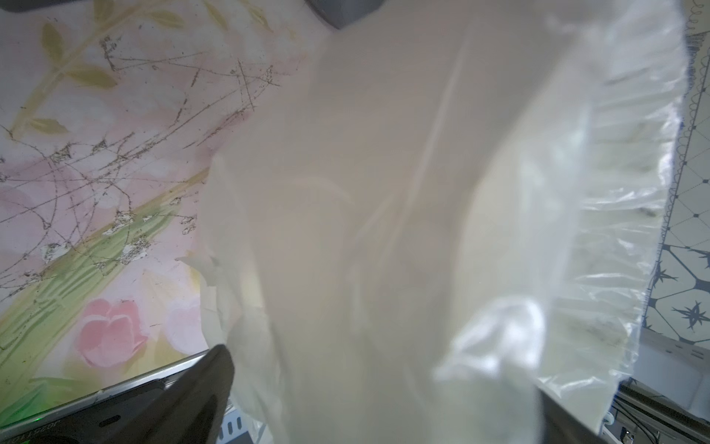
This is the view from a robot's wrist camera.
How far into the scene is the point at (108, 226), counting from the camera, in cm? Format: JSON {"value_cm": 23.0}
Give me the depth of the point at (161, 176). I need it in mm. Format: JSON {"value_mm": 245}
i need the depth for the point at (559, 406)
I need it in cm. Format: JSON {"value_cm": 6.9}
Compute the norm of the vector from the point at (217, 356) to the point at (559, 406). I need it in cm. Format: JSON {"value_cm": 10.8}
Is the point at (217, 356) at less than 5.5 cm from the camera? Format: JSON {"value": false}
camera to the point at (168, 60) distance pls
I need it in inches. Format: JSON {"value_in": 9.3}
